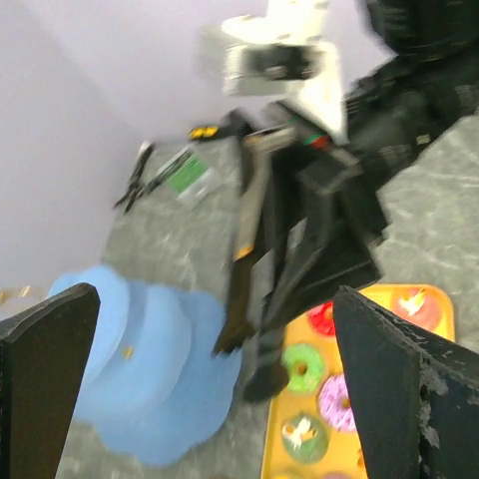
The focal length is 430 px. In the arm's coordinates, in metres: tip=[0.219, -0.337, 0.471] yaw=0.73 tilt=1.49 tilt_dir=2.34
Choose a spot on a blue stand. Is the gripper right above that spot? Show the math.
Blue stand: pixel (153, 401)
Where the gripper would land: (387, 458)
Error right in the picture: about -0.250 m
Error up in the picture: about 0.061 m
Picture right, in the arm's axes = (cos(yaw), sin(yaw)) = (cos(0.73), sin(0.73)) = (0.745, 0.667)
Picture up, in the arm's axes = (-sin(yaw), cos(yaw)) = (-0.667, 0.745)
Move = error right * picture right + error up * picture up = -0.250 * (0.745, 0.667) + 0.061 * (-0.667, 0.745) = (-0.227, -0.121) m
Target = tip + move = (0.219, -0.337) + (-0.227, -0.121) = (-0.008, -0.458) m
Length of the move = sqrt((-0.227)^2 + (-0.121)^2) = 0.257 m
Lined up (within 0.02 m)? 0.257 >= 0.02, so no
